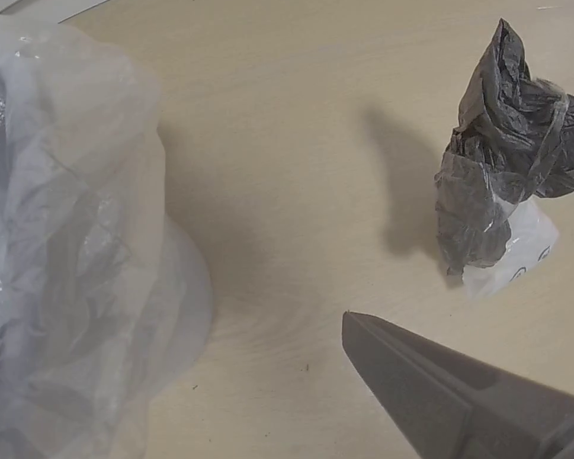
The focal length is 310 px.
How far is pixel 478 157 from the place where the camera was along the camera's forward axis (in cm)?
18.9

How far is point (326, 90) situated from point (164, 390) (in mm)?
350

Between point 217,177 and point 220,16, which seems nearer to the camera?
point 217,177

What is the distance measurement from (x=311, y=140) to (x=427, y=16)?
0.248 m

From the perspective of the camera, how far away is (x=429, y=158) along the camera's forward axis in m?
0.307

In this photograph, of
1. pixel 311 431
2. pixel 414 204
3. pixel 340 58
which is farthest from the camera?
pixel 340 58

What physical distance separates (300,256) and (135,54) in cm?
34.9

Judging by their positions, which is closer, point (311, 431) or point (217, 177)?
point (311, 431)

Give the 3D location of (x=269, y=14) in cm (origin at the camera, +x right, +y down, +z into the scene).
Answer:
(-0.8, -28.2, 35.1)

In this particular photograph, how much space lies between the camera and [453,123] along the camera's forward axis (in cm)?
31.4

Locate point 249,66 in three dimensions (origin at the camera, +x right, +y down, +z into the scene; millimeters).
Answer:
(-38, -194, 335)

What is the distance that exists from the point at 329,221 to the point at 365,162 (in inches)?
2.74

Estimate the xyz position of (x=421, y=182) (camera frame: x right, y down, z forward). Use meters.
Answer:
(0.134, -0.042, 0.303)

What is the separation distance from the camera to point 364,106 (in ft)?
1.049

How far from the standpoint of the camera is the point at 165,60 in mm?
342

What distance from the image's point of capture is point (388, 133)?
31.3 centimetres

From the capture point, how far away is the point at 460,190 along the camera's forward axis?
0.207m

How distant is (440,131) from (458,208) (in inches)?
5.46

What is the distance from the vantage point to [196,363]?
0.897 feet

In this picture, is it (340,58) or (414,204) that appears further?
(340,58)

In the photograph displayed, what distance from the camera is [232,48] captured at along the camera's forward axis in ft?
1.119

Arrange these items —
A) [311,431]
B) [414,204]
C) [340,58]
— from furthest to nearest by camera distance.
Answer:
[340,58], [414,204], [311,431]

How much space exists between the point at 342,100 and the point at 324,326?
0.741 ft
